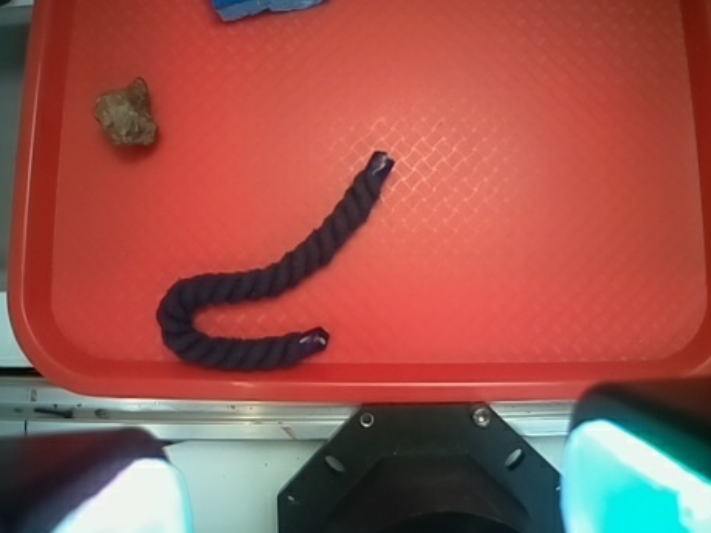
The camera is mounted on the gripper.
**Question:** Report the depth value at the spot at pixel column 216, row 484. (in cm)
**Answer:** 28 cm

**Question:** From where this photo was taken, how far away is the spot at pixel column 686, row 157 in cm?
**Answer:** 28 cm

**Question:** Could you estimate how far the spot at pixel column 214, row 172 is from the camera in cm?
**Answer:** 29 cm

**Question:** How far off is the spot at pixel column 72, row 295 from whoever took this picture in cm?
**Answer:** 28 cm

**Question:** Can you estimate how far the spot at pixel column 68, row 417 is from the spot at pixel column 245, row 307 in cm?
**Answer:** 12 cm

